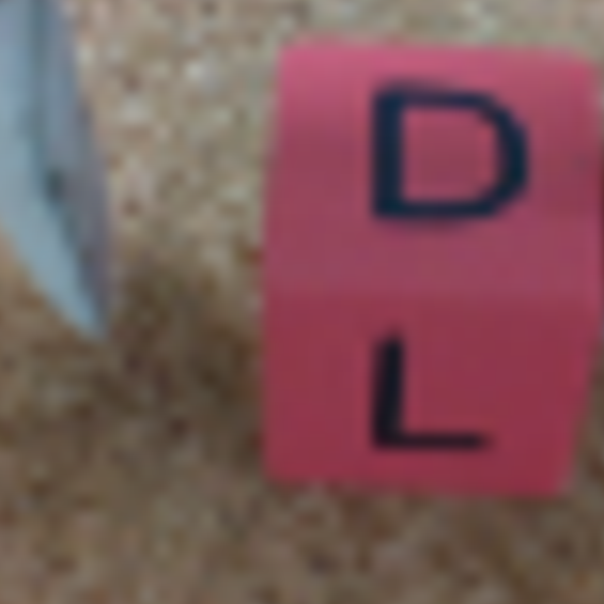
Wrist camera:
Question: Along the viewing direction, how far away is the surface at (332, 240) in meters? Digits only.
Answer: 0.156

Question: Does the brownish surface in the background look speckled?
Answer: Yes, it looks speckled.

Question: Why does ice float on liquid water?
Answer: Ice floats because it is less dense than liquid water.

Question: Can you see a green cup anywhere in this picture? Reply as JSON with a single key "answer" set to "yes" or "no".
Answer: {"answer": "no"}

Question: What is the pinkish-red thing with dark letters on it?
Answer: It is a block with a letter on each of its two visible faces.

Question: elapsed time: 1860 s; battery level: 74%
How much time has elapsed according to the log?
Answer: The elapsed time is 1860 s.

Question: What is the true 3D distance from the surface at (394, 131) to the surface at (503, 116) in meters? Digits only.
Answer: 0.011

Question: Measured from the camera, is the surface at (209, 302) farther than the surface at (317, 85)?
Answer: Yes

